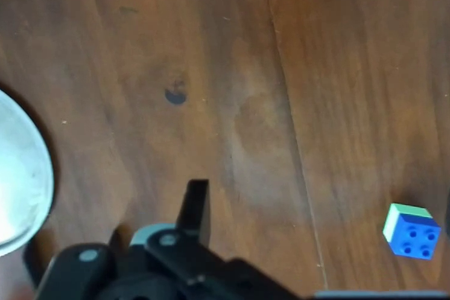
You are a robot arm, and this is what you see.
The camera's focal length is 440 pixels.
Query: Is a finger opening of 0.02 m wide enough for the stacked blocks? Reply YES or NO.
Result: NO
Query: Give the horizontal direction the stacked blocks has to move in to be centred in the image.
Result: Left
